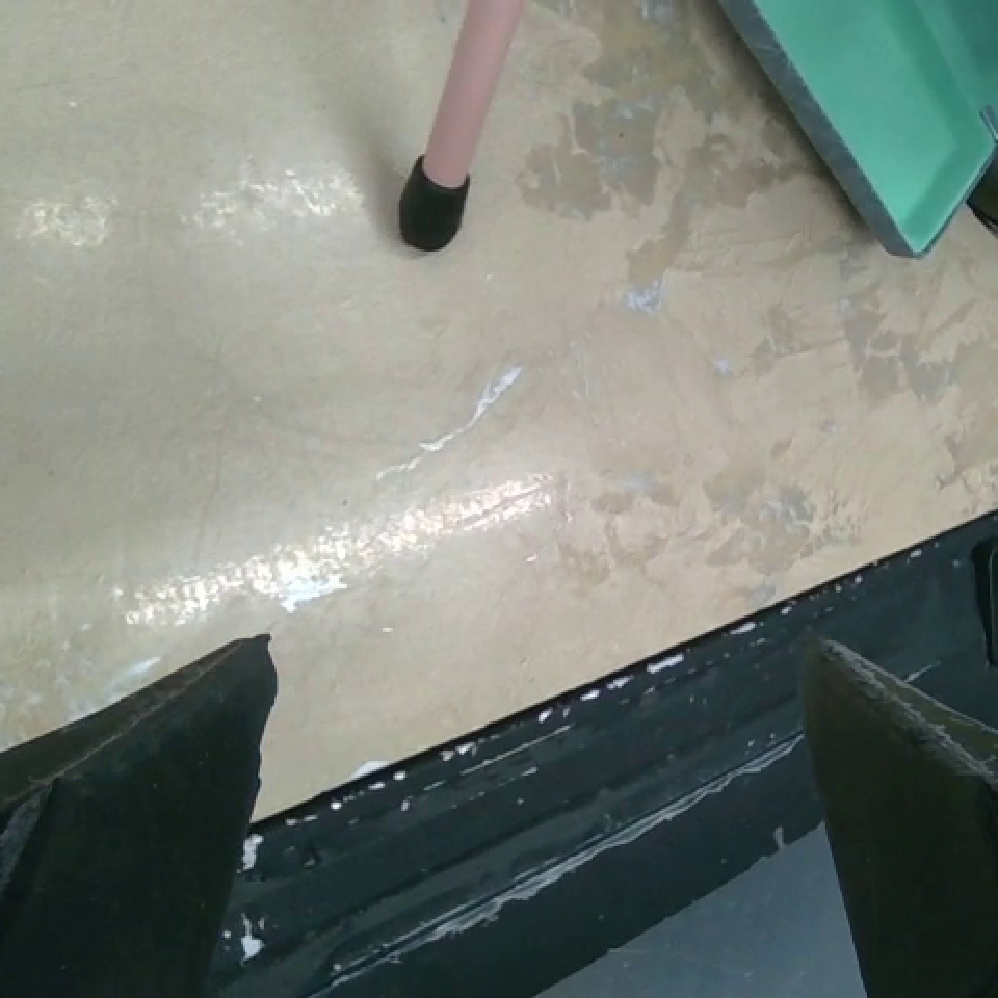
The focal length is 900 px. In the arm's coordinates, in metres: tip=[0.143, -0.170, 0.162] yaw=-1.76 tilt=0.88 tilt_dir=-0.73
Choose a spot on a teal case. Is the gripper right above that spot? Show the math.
Teal case: at (915, 82)
Going straight down, the gripper lands at: (287, 532)
Error right in the picture ≈ 0.246 m
Error up in the picture ≈ 0.172 m
Picture right, in the arm's axes = (cos(yaw), sin(yaw)) = (cos(-1.76), sin(-1.76)) = (-0.188, -0.982)
Picture up, in the arm's axes = (-sin(yaw), cos(yaw)) = (0.982, -0.188)
Move = error right · picture right + error up · picture up = 0.246 · (-0.188, -0.982) + 0.172 · (0.982, -0.188) = (0.123, -0.274) m
New position = tip + move = (0.143, -0.170) + (0.123, -0.274) = (0.266, -0.444) m
Distance to move = √(0.123² + (-0.274)²) = 0.300 m
Lined up (within 0.02 m)? 0.300 ≥ 0.02, so no
